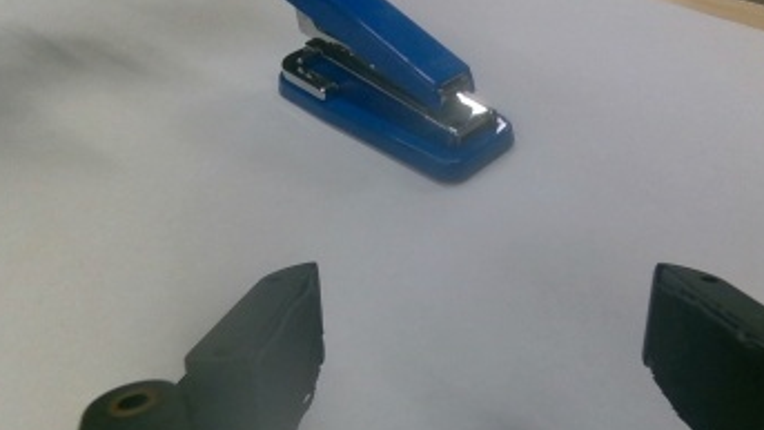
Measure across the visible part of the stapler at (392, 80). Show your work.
Real span ≈ 5.5 cm
Opposite edges: (361, 137), (420, 30)
Span in pixels = sqrt((420 - 361)^2 + (137 - 30)^2) = 122 px
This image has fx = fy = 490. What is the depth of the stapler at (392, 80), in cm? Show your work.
Depth = focal length * real span / span in pixels = 490 * 5.5 / 122 = 22.1 cm
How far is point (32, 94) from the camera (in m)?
0.274
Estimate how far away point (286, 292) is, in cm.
8.3
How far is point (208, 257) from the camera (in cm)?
18.8
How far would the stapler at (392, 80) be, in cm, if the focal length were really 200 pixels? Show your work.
Depth = focal length * real span / span in pixels = 200 * 5.5 / 122 = 9.0 cm
